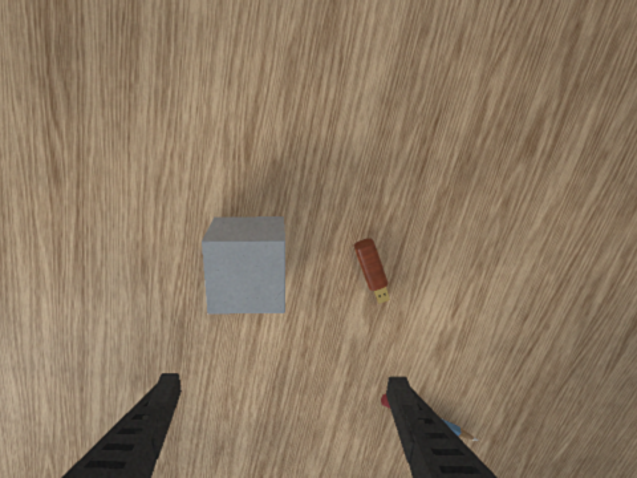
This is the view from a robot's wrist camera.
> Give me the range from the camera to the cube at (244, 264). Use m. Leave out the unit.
0.198
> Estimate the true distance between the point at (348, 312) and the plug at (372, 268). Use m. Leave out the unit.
0.044
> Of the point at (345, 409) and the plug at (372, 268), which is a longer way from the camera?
point at (345, 409)
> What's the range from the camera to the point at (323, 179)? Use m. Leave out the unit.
0.232
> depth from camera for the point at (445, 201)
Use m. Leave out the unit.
0.246
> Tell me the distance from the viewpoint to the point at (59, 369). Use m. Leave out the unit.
0.259
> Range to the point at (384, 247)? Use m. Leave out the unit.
0.253
